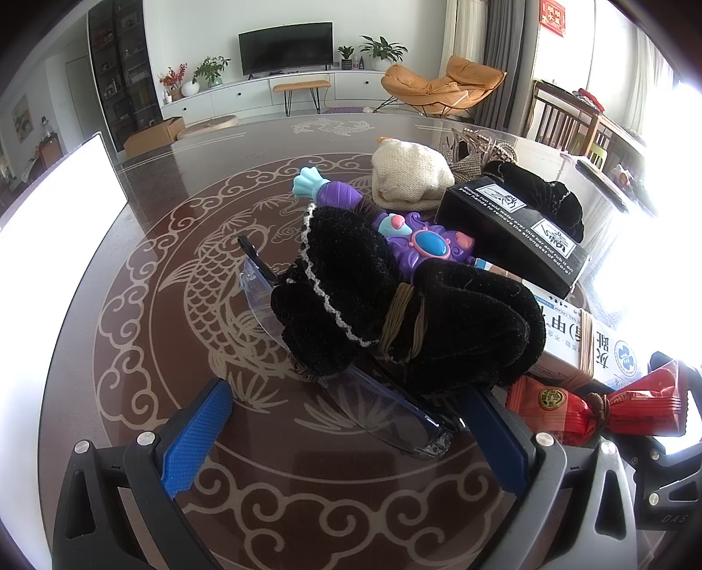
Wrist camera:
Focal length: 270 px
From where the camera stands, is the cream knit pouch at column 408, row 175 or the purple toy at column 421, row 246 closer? The purple toy
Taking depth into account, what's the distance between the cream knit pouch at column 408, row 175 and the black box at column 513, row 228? Roughly 7.7 centimetres
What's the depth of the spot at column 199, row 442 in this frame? Roughly 7.7 centimetres
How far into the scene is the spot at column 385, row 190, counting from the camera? Roughly 17.6 centimetres
